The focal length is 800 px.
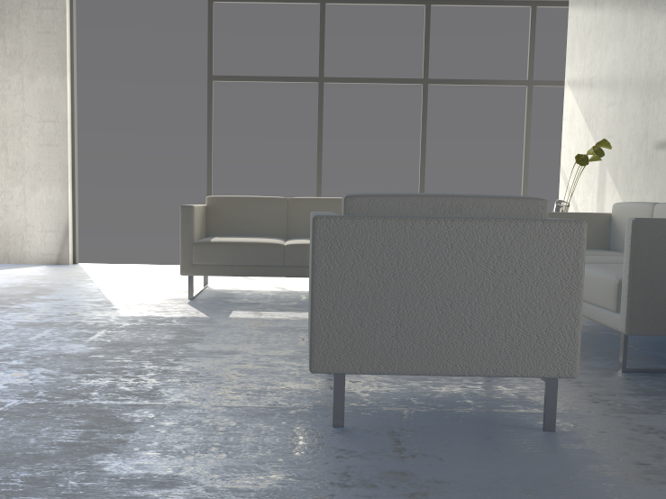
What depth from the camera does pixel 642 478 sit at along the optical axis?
189 centimetres

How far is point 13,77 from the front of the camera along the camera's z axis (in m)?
7.18

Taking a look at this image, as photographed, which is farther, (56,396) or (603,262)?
(603,262)

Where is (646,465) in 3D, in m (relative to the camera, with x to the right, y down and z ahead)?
(0.77, 0.53, 1.99)

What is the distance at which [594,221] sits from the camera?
4.82 meters

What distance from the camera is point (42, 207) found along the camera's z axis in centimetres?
726

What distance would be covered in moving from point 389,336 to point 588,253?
245cm

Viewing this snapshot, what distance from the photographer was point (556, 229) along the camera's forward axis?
7.23 ft

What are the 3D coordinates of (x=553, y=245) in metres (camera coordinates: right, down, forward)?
(0.60, -0.01, 2.21)

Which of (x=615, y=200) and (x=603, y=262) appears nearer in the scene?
(x=603, y=262)

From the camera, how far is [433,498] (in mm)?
1712

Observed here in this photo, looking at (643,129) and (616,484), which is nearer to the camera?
(616,484)

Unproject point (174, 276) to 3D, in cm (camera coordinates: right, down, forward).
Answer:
(-128, 22, 640)

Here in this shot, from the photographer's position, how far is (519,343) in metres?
2.22

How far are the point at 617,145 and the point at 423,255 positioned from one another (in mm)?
3629

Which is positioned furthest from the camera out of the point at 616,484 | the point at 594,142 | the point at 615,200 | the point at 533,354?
the point at 594,142

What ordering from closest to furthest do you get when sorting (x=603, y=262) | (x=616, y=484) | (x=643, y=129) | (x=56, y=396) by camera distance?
1. (x=616, y=484)
2. (x=56, y=396)
3. (x=603, y=262)
4. (x=643, y=129)

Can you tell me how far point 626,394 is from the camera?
273 cm

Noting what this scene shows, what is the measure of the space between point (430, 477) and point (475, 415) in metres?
0.60

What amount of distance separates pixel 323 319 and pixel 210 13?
579cm

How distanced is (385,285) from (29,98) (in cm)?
597

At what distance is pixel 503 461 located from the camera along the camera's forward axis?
198 cm

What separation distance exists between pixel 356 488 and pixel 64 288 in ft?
13.6
